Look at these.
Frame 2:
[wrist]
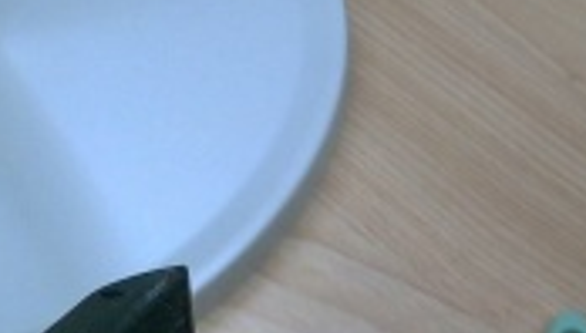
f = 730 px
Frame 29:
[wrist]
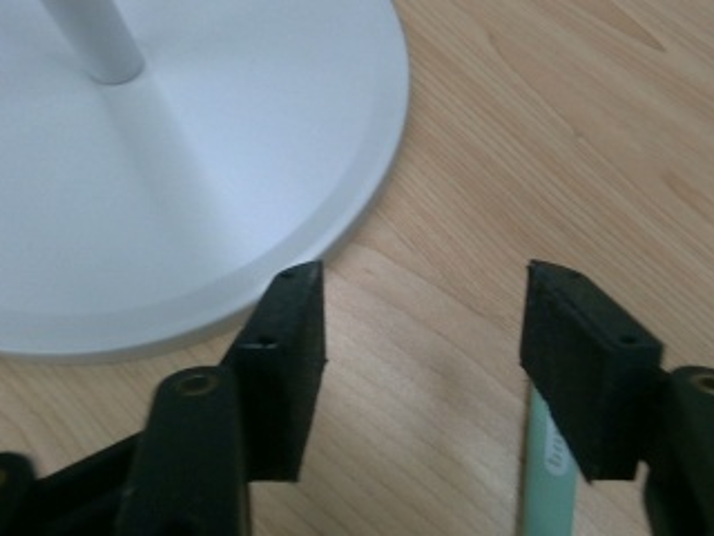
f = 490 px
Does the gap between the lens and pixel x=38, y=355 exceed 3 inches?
Yes.

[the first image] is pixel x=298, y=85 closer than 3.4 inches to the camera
No.

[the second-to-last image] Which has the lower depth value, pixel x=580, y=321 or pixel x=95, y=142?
Pixel x=580, y=321.

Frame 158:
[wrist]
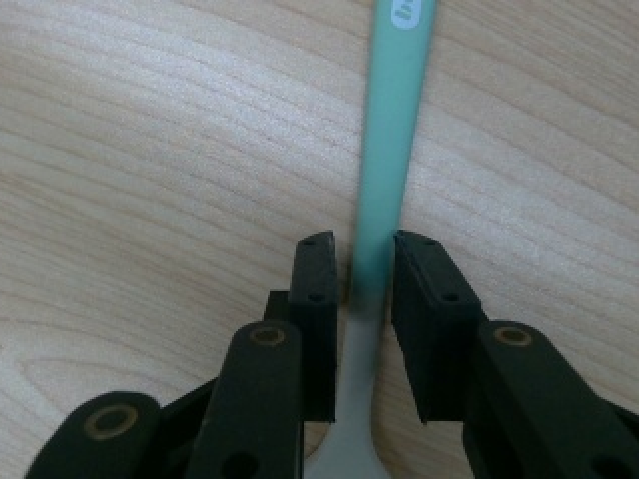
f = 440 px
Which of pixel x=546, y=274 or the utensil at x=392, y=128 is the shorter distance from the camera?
The utensil at x=392, y=128.

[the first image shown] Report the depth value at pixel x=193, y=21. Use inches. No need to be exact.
9 inches.

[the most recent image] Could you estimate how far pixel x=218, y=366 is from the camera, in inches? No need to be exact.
5 inches.

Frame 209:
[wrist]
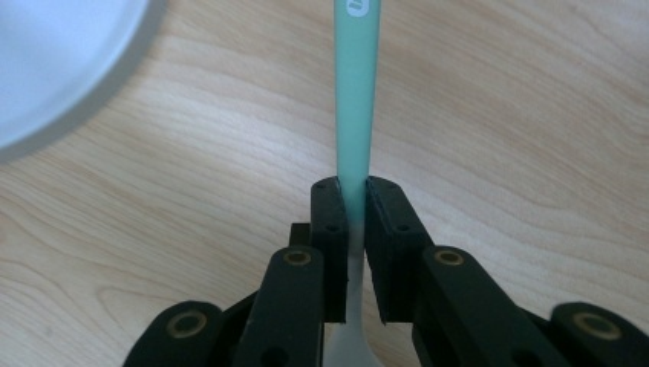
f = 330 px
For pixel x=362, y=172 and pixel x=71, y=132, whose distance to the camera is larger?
Pixel x=71, y=132.

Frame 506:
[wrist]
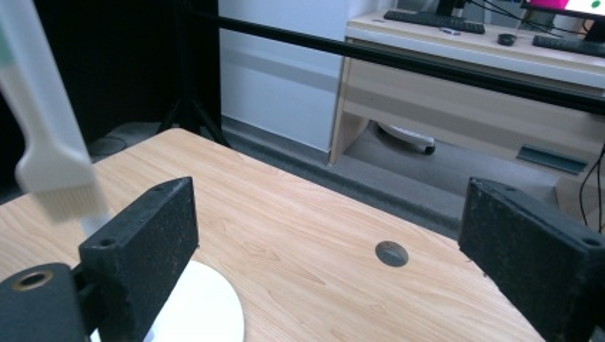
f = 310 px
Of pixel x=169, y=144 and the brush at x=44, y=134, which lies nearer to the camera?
The brush at x=44, y=134.

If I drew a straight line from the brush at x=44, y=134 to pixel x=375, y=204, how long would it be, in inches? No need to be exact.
54 inches.

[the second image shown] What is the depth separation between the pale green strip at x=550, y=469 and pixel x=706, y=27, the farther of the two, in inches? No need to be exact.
3 inches.

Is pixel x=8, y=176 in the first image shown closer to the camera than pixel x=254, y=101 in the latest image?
Yes.

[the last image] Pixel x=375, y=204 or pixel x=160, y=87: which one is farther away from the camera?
Pixel x=160, y=87.

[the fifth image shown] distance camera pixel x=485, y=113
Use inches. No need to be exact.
47 inches.

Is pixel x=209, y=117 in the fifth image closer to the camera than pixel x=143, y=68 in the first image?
No.

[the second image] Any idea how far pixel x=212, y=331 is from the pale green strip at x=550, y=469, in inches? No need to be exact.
4 inches.

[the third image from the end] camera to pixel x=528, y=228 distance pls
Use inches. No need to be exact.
4 inches.

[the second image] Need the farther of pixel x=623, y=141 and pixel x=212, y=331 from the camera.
Pixel x=623, y=141.

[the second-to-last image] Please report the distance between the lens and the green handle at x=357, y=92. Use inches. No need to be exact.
3 inches.

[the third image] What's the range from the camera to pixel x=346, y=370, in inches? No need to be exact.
4 inches.

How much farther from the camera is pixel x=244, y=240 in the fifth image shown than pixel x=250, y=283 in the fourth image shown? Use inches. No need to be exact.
12 inches.

